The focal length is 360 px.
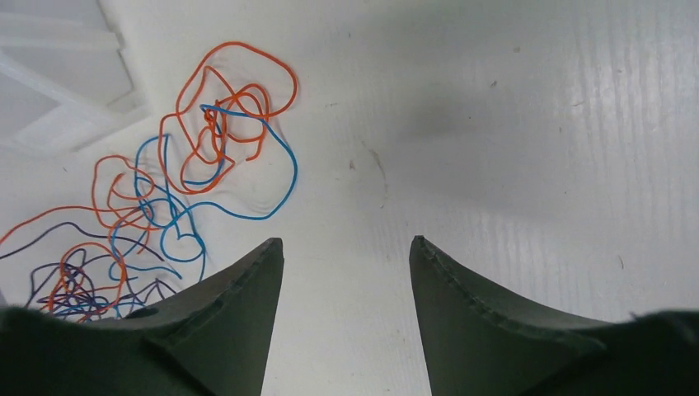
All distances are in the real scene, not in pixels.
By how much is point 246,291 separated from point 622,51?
0.170 m

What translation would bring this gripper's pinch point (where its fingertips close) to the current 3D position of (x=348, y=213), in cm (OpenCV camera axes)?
(0.0, -1.0, 7.3)

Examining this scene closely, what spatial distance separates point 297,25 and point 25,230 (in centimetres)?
43.9

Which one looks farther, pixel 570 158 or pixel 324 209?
pixel 324 209

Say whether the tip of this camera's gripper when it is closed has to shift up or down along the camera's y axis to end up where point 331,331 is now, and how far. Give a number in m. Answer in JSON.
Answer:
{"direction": "down", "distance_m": 0.077}

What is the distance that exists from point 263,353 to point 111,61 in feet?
0.810

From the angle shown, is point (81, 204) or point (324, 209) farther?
point (81, 204)

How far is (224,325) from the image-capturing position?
78 millimetres

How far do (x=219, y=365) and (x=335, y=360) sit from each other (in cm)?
21.1

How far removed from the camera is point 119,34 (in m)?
0.256

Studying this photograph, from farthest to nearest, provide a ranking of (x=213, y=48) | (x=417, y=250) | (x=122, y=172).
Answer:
(x=122, y=172) → (x=213, y=48) → (x=417, y=250)

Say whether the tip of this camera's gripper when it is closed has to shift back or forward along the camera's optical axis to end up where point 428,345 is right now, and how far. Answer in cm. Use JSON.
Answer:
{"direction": "back", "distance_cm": 3.4}

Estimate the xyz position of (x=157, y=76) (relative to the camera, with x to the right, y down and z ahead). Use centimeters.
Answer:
(-13.8, -9.0, 25.4)

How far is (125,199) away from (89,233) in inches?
3.42

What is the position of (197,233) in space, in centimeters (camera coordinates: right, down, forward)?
(-12.4, 2.6, 28.8)

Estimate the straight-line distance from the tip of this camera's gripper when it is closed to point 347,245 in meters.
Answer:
0.082

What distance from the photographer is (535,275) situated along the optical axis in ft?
0.609

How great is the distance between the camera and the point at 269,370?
1.002 feet

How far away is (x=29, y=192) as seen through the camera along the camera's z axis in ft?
1.268

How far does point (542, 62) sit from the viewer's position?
0.156 meters

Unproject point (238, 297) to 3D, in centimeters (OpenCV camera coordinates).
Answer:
(-2.8, 2.4, 8.8)

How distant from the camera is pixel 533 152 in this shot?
0.169m

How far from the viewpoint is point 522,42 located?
157 millimetres

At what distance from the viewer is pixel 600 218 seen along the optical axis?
0.165 m

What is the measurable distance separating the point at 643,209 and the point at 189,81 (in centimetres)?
27.0

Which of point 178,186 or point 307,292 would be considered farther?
point 178,186

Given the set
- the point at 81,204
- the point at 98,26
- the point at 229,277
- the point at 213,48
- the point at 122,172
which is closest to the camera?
the point at 229,277
